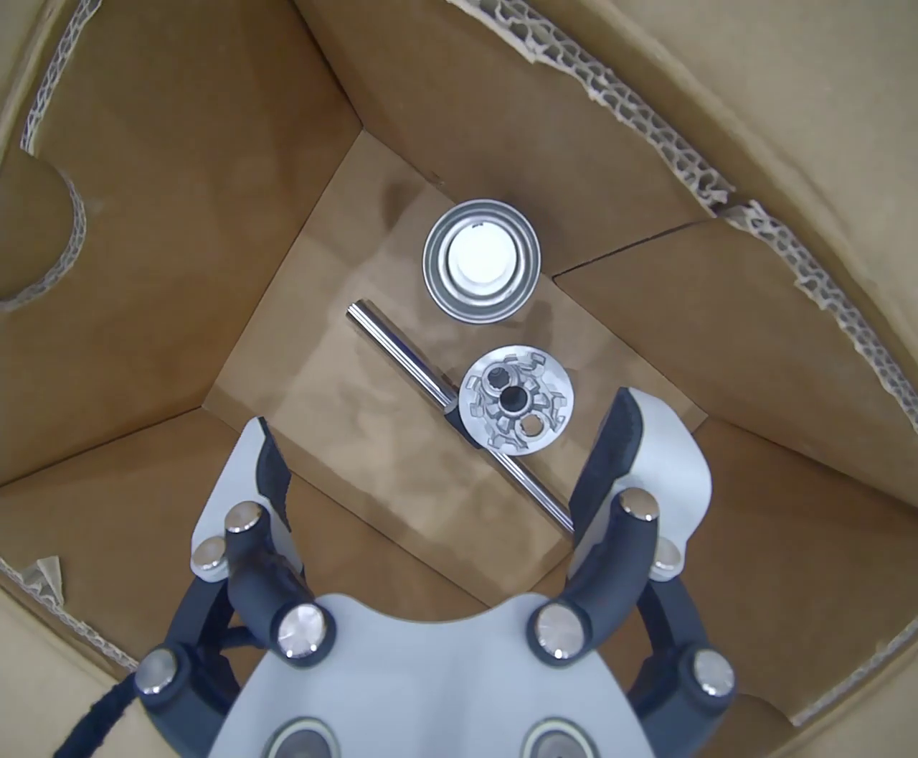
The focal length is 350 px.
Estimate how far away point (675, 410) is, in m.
0.235
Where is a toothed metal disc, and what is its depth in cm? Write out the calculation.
Position in the image: (514, 393)
Edge pixels: (466, 429), (564, 371)
Span in pixels = √((564 - 466)² + (429 - 371)²) = 114 px
Real span ≈ 6.0 cm
Distance from the camera = focal length × real span / span in pixels = 350 × 6.0 / 114 = 18.4 cm
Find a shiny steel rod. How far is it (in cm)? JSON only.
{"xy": [364, 314], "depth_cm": 21.9}
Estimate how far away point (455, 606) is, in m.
0.252
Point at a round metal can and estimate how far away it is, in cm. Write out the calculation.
Position in the image: (483, 256)
Edge pixels: (481, 199), (481, 324)
Span in pixels = 324 - 199 = 125 px
Real span ≈ 4.4 cm
Distance from the camera = focal length × real span / span in pixels = 350 × 4.4 / 125 = 12.3 cm
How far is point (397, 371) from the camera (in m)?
0.237
